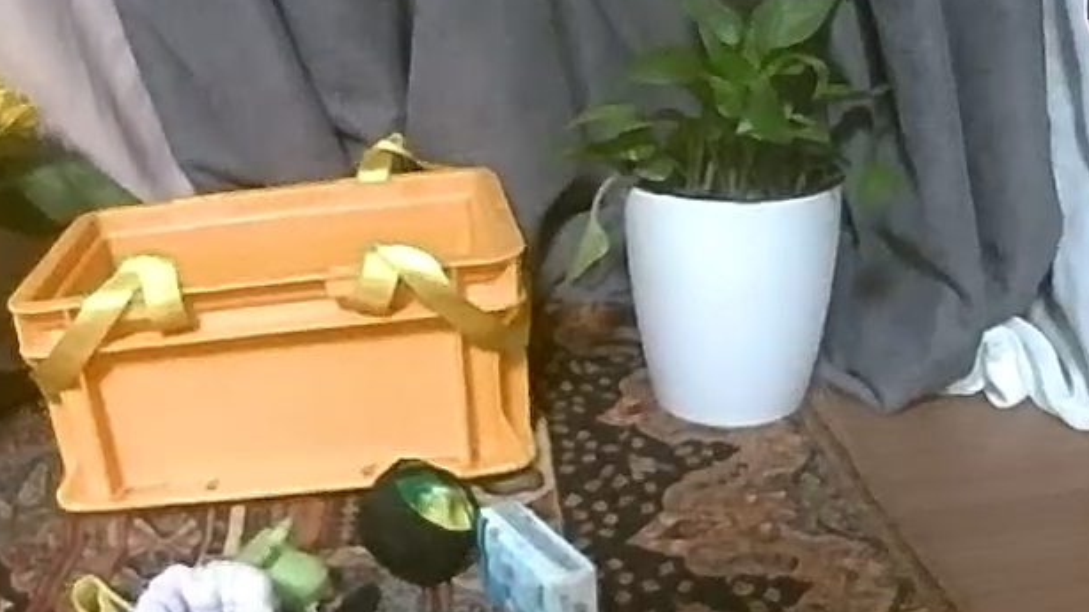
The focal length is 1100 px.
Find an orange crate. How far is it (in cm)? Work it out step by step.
Location: (266, 345)
Edge pixels: (31, 366), (525, 317)
Span in the image = √((525 - 31)² + (366 - 317)²) = 496 px
Real span ≈ 28.3 cm
Depth = focal length × real span / span in the image = 1100 × 28.3 / 496 = 62.8 cm
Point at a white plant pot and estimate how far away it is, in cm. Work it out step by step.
Location: (729, 281)
Edge pixels: (637, 307), (827, 307)
Span in the image = 827 - 637 = 190 px
Real span ≈ 12.1 cm
Depth = focal length × real span / span in the image = 1100 × 12.1 / 190 = 70.1 cm
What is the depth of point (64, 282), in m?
0.655
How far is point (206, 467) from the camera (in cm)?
64.5
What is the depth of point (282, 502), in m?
0.643
